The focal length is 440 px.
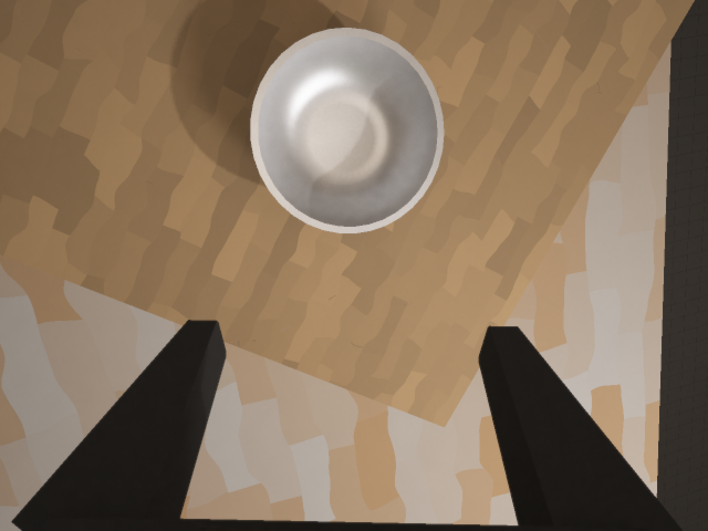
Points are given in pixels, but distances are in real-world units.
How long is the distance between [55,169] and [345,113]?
12.7 centimetres

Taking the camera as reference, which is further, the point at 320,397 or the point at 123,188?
the point at 320,397

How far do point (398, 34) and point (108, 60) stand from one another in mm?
125

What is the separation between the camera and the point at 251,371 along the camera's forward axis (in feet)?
0.74

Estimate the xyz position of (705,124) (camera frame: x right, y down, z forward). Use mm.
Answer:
(1026, -412, 1274)

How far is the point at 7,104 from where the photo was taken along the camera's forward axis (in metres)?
0.18

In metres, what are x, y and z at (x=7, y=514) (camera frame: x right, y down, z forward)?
(-0.172, 0.124, 0.217)

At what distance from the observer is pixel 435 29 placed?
0.667ft

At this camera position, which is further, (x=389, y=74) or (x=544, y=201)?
(x=544, y=201)

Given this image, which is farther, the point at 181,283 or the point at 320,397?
the point at 320,397

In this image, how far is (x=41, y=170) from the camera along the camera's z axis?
185mm

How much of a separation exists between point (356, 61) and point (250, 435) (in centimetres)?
19.3

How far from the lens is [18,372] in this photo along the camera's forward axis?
0.663ft

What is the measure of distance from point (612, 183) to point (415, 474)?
20.2 centimetres

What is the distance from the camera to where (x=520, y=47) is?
213mm

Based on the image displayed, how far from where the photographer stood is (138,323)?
0.21m

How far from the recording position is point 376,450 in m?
0.25
